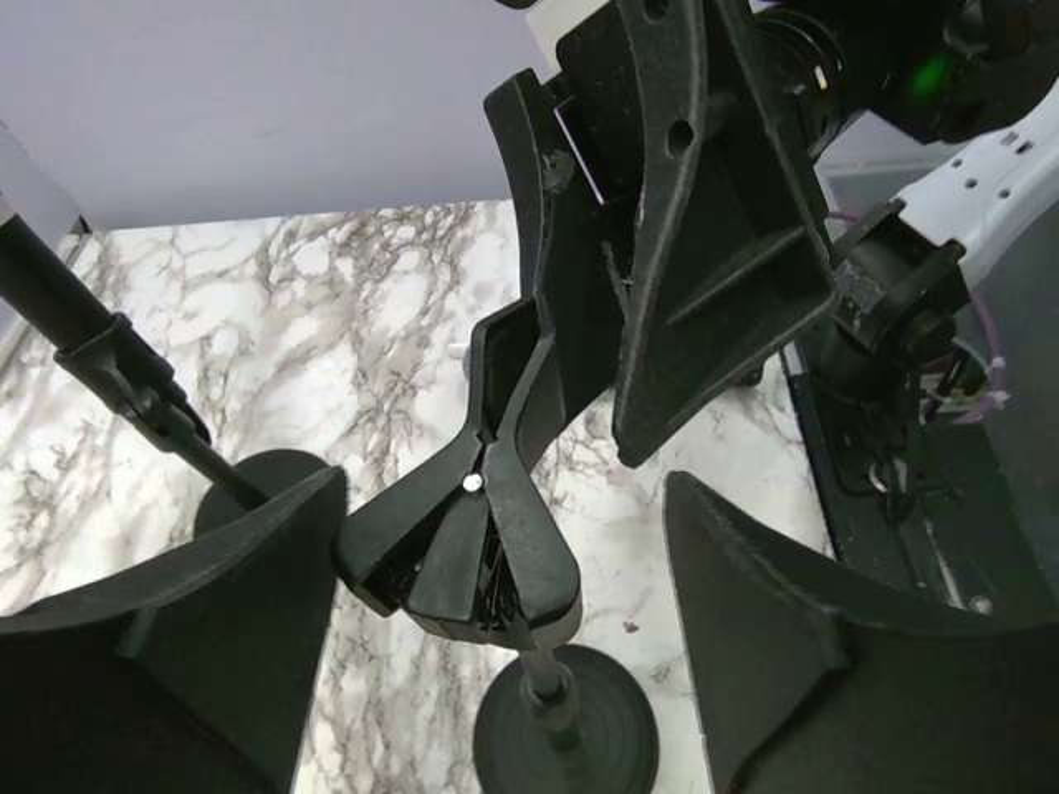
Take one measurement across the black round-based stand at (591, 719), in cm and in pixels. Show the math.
True span ≈ 10.5 cm
Edges: (477, 719), (654, 719)
Span in pixels = 654 − 477 = 177 px
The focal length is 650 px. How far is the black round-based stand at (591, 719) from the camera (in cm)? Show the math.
Distance = focal length × true span ÷ span in pixels = 650 × 10.5 ÷ 177 = 38.6 cm
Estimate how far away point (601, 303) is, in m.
0.215
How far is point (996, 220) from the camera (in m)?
0.368
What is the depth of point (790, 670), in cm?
7.7
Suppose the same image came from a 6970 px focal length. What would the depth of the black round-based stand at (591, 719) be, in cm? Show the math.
Distance = focal length × true span ÷ span in pixels = 6970 × 10.5 ÷ 177 = 413.5 cm
